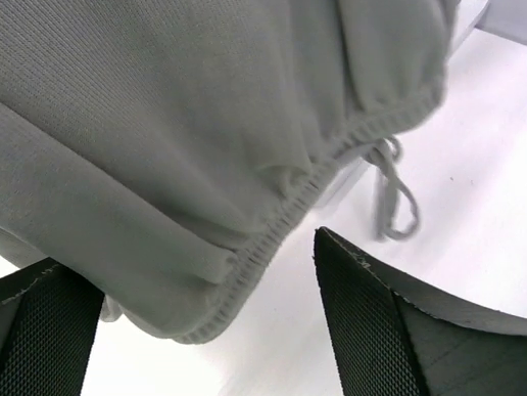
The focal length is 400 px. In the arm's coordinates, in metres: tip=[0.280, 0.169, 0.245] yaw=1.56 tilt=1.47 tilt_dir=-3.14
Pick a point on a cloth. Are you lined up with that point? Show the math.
Cloth: pixel (85, 93)
Where the gripper would land if lowered straight down: (254, 359)
Error right in the picture ~ -0.020 m
Error up in the picture ~ 0.006 m
Picture right, in the arm's axes = (cos(yaw), sin(yaw)) = (cos(1.56), sin(1.56)) = (0.011, 1.000)
Picture up, in the arm's axes = (-sin(yaw), cos(yaw)) = (-1.000, 0.011)
Move = error right * picture right + error up * picture up = -0.020 * (0.011, 1.000) + 0.006 * (-1.000, 0.011) = (-0.006, -0.020) m
Target = tip + move = (0.280, 0.169) + (-0.006, -0.020) = (0.274, 0.149) m
Distance to move = sqrt((-0.006)**2 + (-0.020)**2) = 0.021 m
Lined up (within 0.02 m)? 0.021 >= 0.02, so no
